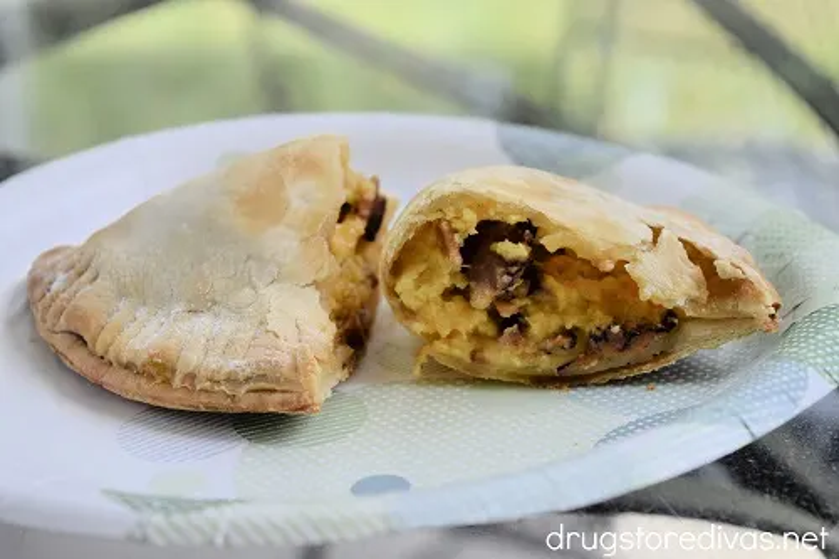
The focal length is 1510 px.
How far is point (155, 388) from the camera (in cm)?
31.2
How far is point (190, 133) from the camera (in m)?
0.412
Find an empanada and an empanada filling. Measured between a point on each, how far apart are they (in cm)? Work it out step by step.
Empanada: pixel (562, 281), depth ≈ 32.6 cm
Empanada filling: pixel (522, 299), depth ≈ 32.7 cm
Offset in the image plane ≈ 1.0 cm
Depth offset = 32.7 − 32.6 = 0.1 cm
Distance = √(offset in the image plane² + depth offset²) = √(1.0² + 0.1²) = 1.0 cm
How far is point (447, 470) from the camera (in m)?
0.297
